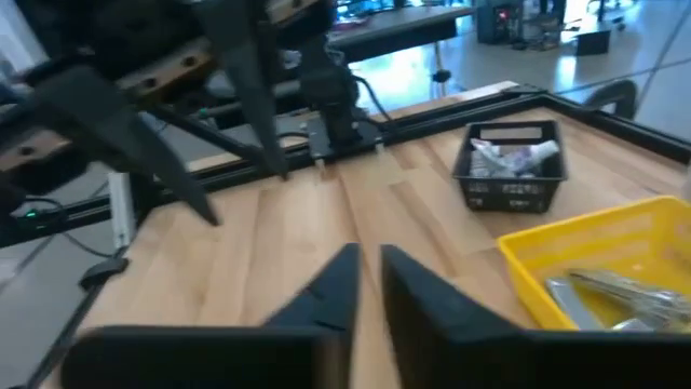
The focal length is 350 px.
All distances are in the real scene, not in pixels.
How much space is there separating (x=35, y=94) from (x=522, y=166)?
0.432 m

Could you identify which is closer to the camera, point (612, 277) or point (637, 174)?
point (612, 277)

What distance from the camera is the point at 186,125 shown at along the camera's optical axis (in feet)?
1.860

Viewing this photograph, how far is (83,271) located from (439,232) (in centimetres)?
49.6

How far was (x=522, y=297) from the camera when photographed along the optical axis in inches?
11.36

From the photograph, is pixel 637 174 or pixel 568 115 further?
pixel 568 115

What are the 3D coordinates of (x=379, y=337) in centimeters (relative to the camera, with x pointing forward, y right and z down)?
(29.8, 3.1, 12.0)

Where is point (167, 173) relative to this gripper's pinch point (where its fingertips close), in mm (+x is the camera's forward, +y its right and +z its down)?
(25, -78, -27)

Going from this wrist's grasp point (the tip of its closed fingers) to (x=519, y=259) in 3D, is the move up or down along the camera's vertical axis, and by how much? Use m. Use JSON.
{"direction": "down", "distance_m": 0.034}

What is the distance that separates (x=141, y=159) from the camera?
0.135 m

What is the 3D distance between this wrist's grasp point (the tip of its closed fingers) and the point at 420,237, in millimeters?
301

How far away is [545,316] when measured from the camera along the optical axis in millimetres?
244

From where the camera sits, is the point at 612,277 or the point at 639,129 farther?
the point at 639,129

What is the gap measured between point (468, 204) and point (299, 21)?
29.7 cm

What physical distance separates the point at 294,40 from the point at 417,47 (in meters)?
0.859

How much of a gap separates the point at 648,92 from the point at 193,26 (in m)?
3.190

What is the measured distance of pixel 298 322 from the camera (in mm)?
59

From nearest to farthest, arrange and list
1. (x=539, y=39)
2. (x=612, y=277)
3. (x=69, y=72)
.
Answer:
1. (x=69, y=72)
2. (x=612, y=277)
3. (x=539, y=39)

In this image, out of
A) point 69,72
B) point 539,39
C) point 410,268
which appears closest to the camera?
point 410,268

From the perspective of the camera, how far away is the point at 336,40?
3.005 ft

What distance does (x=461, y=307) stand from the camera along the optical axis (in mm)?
66

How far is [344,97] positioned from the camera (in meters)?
0.580

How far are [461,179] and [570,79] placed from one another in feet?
9.831

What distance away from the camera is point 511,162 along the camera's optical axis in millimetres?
427

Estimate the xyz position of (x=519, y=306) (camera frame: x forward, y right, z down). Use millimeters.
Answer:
(294, 150, 93)

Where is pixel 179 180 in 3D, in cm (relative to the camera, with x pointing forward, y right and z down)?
(13.4, -6.3, -0.6)

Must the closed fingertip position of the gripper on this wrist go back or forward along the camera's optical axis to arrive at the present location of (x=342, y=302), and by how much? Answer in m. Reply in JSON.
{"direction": "back", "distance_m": 0.041}
